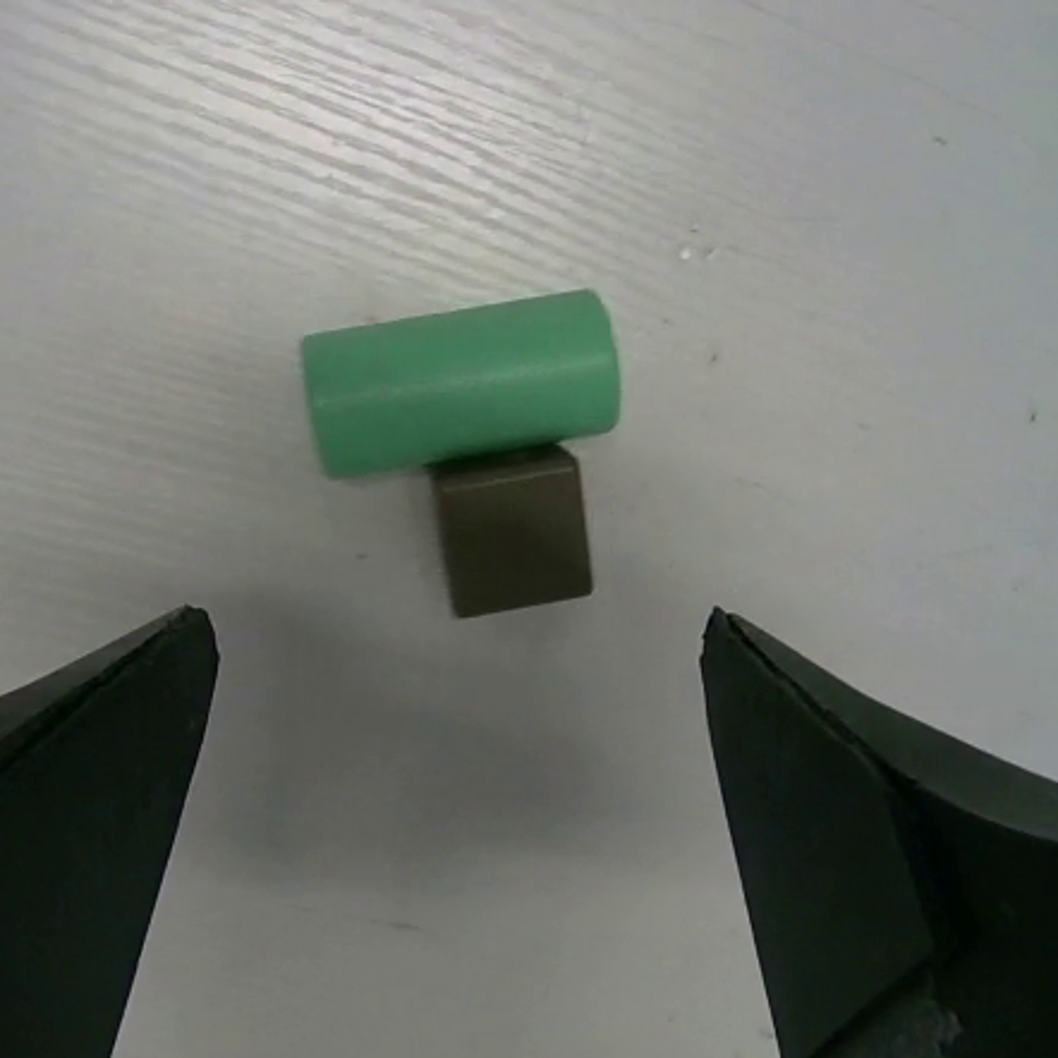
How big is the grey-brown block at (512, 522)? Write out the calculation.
True size ~ 3.1 cm
Endpoints: (502, 453), (525, 607)
Size in pixels = sqrt((525 - 502)**2 + (607 - 453)**2) = 156 px
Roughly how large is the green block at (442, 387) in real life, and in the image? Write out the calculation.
True size ~ 5.9 cm
Endpoints: (312, 409), (617, 359)
Size in pixels = sqrt((617 - 312)**2 + (409 - 359)**2) = 309 px
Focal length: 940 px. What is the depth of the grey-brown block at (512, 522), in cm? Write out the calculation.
Distance = focal length * true size / size in pixels = 940 * 3.1 / 156 = 18.7 cm
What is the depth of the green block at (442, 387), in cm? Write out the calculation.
Distance = focal length * true size / size in pixels = 940 * 5.9 / 309 = 17.9 cm
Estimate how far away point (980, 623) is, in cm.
23.7
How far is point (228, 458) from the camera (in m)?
0.204
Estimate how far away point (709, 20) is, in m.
0.194
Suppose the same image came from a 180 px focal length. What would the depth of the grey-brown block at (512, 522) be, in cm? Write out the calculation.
Distance = focal length * true size / size in pixels = 180 * 3.1 / 156 = 3.6 cm
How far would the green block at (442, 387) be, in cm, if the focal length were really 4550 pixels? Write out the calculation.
Distance = focal length * true size / size in pixels = 4550 * 5.9 / 309 = 86.9 cm
